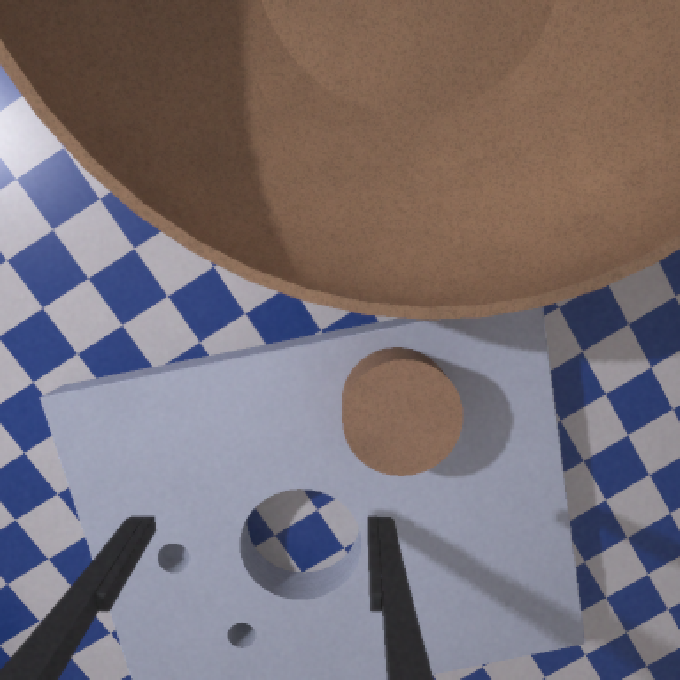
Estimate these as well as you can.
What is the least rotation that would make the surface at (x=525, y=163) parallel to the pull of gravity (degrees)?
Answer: 59
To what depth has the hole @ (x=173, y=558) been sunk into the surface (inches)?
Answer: 0.3
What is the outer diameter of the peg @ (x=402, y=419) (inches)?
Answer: 1.5
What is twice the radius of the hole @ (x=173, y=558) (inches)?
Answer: 0.5
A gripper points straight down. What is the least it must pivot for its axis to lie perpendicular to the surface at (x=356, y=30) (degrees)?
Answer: 0
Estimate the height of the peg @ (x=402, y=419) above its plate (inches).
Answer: 0.8
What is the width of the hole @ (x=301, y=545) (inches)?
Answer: 1.7
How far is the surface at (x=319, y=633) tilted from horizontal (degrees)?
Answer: 0
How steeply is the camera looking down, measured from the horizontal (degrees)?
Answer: 79
